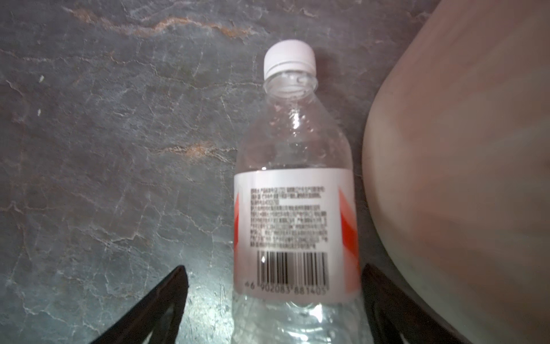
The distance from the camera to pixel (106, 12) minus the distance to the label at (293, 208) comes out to 9.5 centimetres.
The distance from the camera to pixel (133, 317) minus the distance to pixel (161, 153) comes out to -8.7 centimetres.
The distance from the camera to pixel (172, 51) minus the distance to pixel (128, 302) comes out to 2.8 centimetres.
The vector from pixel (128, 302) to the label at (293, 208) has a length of 14.5 centimetres.
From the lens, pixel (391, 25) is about 15.8 centimetres away.
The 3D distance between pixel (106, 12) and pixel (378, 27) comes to 24.0 centimetres.
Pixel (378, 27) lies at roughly 15.8 centimetres from the camera.
